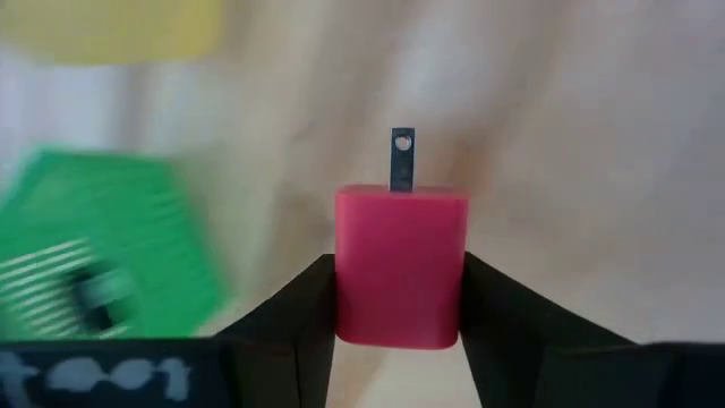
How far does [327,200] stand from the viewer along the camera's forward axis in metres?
0.162

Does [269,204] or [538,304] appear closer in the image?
[538,304]

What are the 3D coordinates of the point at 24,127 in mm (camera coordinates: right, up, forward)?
(-240, 57, 256)

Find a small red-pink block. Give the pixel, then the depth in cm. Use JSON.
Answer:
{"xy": [399, 263], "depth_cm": 8.9}

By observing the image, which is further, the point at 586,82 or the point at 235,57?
the point at 235,57

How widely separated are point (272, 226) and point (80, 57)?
3.88 inches

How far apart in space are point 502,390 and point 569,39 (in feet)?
0.331

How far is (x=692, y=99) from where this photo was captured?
0.331ft

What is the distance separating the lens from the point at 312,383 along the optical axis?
0.074m

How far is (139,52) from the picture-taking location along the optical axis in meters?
0.149

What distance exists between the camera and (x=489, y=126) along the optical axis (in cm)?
12.6

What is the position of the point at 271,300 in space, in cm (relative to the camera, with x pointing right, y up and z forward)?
(-1.9, -1.9, 7.5)

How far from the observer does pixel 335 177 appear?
0.516 ft

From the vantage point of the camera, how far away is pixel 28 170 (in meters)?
0.172

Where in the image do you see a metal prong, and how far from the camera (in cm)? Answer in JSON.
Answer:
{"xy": [403, 161], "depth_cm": 9.7}

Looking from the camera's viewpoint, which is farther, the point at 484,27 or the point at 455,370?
the point at 455,370

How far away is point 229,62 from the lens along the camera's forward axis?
16.7 cm

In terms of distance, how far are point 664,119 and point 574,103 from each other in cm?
2.4

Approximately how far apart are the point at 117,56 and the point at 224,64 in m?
0.042
